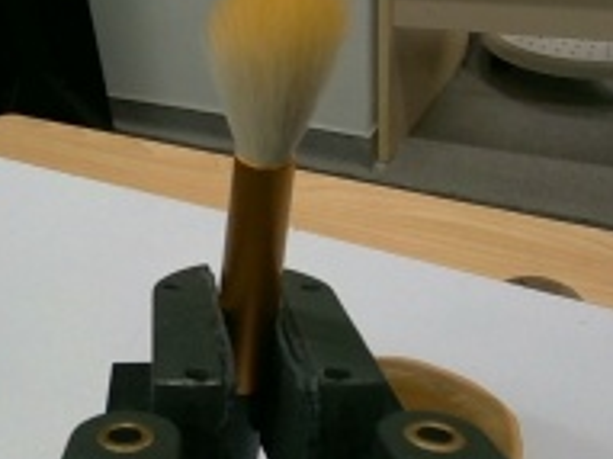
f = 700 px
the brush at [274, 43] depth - 7.7 cm
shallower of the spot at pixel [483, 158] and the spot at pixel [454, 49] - the spot at pixel [483, 158]
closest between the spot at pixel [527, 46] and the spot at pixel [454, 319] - the spot at pixel [454, 319]
